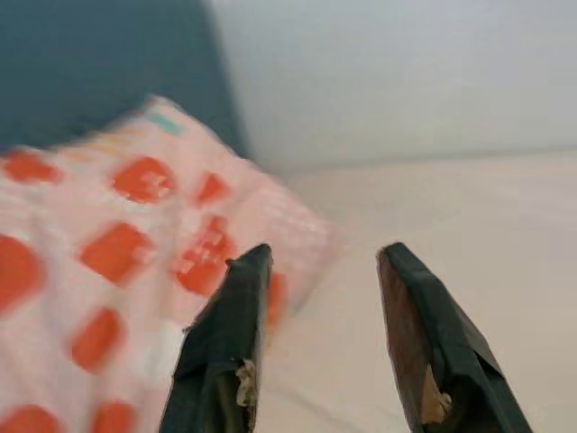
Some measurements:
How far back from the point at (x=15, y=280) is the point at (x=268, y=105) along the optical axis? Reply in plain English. The point at (x=268, y=105) is farther by 24.1 inches.
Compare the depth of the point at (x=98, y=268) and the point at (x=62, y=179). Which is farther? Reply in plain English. The point at (x=62, y=179) is more distant.
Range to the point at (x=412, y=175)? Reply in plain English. 30.1 inches.
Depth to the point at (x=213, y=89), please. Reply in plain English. About 32.6 inches from the camera.
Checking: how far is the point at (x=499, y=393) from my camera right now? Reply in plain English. It's about 2.5 inches away.
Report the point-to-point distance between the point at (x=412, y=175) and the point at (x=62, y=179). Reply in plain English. ~24.6 inches
